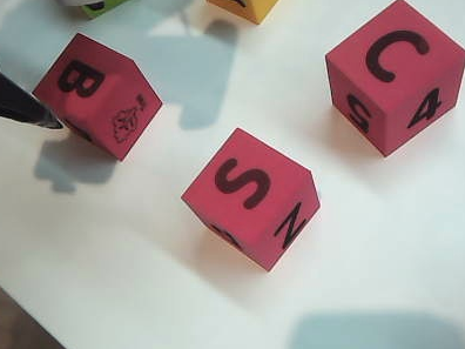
**Question:** A person faces the camera. To push the cube at [95, 88] toward the block at [395, 73], which way should they slide it, their left or right?
**Answer:** left

**Question:** If this image were projected onto a see-through screen, is the cube at [95, 88] on the left or right for viewers behind the screen?
**Answer:** right

